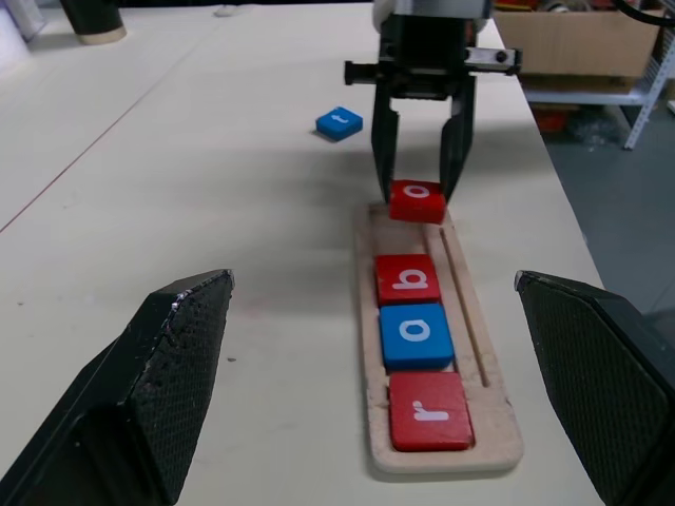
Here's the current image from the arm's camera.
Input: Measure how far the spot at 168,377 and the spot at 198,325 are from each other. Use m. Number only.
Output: 0.015
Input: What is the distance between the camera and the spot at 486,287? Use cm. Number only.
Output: 22.7
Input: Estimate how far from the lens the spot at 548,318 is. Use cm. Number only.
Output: 8.8
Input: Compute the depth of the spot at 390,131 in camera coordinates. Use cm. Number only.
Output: 24.4
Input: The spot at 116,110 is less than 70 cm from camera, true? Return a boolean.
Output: True
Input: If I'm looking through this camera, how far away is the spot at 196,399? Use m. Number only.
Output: 0.078
